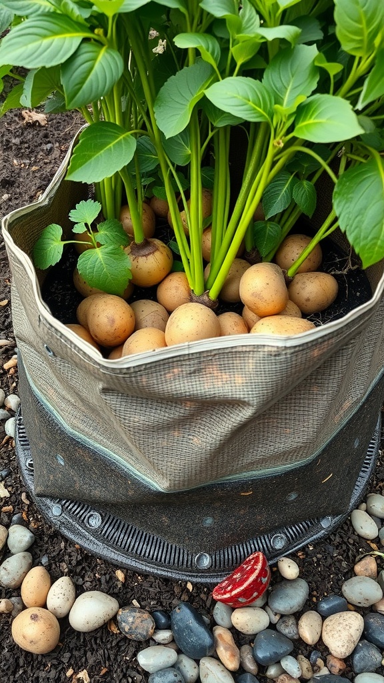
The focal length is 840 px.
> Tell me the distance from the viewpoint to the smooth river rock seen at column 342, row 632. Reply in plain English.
The range from the camera to the smooth river rock seen at column 342, row 632 is 34.7 in.
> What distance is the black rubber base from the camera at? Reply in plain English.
Along the camera's viewing axis, the black rubber base is 36.0 in out.
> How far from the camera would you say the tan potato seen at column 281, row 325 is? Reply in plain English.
In camera coordinates, the tan potato seen at column 281, row 325 has a depth of 30.6 in.
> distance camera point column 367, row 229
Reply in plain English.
In this image, the depth of point column 367, row 229 is roughly 28.2 in.
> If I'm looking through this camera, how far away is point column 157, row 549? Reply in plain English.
The distance from the camera to point column 157, row 549 is 36.1 in.
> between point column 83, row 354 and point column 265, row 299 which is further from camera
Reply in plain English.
Of the two, point column 83, row 354 and point column 265, row 299, the farther is point column 265, row 299.
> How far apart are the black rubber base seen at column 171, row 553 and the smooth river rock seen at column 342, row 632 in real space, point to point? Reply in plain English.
The distance of the black rubber base seen at column 171, row 553 from the smooth river rock seen at column 342, row 632 is about 7.8 in.
